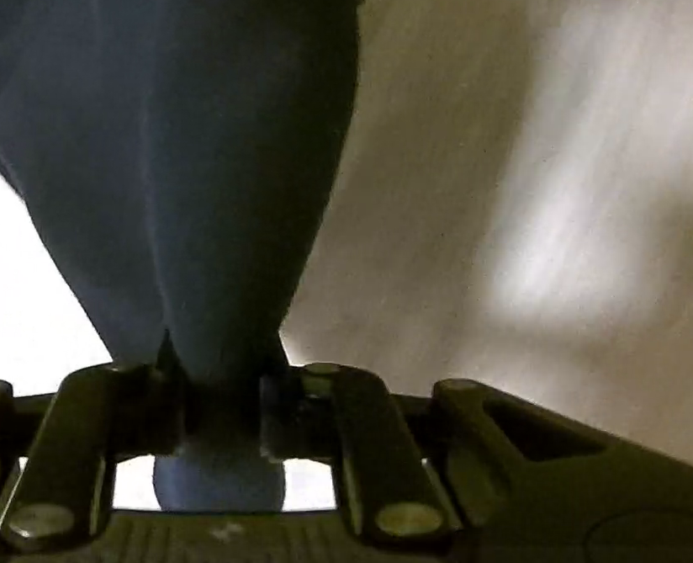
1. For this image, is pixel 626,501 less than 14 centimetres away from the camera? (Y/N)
Y
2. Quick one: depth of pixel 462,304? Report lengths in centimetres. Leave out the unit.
25.0
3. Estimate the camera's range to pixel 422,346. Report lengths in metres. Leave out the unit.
0.255
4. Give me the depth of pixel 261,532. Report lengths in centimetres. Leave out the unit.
6.7
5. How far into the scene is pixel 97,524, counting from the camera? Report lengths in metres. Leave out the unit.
0.065
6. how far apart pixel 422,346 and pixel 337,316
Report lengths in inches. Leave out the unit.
1.5
